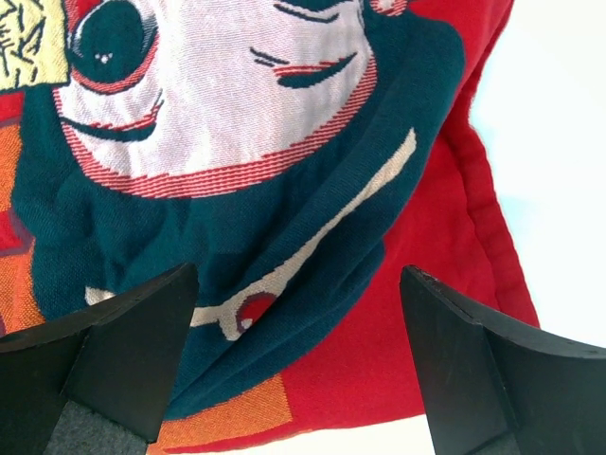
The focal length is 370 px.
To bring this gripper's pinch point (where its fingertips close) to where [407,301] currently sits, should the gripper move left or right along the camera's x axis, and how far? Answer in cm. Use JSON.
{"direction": "right", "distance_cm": 4.1}

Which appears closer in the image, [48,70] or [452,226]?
[48,70]

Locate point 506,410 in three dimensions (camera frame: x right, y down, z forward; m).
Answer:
(0.036, 0.034, 0.067)

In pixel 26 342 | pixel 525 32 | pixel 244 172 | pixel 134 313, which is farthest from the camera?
pixel 525 32

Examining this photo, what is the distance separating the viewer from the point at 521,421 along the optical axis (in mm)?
64

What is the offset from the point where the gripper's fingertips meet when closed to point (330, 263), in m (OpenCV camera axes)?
(0.014, -0.002, 0.012)

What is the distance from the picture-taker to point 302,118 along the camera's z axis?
0.157m

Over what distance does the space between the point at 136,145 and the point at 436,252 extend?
0.178 metres

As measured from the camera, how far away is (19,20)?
162 mm

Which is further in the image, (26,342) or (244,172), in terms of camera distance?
(244,172)

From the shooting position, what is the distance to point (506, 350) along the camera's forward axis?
2.70 inches

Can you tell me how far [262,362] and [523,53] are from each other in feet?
0.802

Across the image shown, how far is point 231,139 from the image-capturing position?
0.511 feet

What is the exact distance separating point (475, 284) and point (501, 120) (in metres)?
0.109

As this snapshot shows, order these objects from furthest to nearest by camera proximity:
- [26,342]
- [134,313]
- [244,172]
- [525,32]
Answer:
[525,32] > [244,172] > [134,313] > [26,342]

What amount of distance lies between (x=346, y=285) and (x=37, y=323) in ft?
0.447

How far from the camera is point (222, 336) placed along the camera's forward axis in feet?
0.515

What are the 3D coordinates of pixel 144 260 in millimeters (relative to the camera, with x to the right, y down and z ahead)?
(-75, 16, 166)

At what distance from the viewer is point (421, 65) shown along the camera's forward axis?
165 millimetres

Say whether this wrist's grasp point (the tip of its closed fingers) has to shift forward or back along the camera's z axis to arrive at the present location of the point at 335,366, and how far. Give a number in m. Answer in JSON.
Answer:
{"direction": "forward", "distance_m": 0.035}

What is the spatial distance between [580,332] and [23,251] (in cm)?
33.9

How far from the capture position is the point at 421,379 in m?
0.120

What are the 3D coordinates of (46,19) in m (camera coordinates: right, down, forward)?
(-0.116, -0.090, 0.162)

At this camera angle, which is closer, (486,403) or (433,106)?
(486,403)

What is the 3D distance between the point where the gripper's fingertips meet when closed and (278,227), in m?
0.023

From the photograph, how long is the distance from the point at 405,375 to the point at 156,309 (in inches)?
5.42

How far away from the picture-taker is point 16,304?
16.3cm
